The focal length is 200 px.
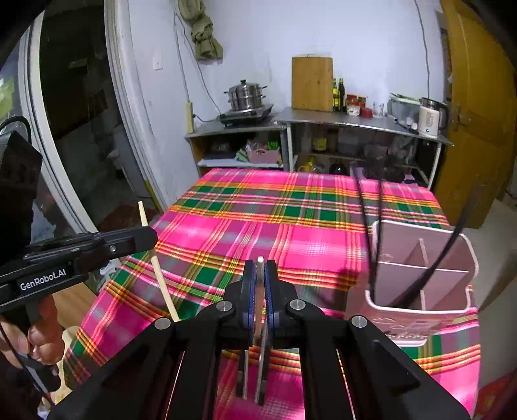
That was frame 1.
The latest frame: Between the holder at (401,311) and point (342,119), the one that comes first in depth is the holder at (401,311).
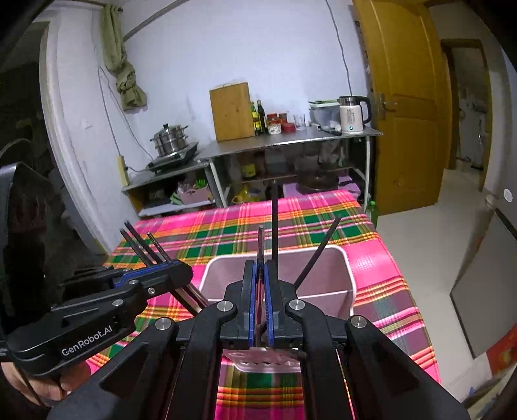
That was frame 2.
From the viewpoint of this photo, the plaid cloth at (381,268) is 30 centimeters away.
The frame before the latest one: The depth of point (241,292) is 9 centimeters.
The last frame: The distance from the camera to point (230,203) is 145 centimeters.
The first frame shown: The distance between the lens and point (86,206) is 200 centimeters.
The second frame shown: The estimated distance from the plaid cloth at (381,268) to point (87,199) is 150 centimeters.
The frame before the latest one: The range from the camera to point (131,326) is 26 centimeters.
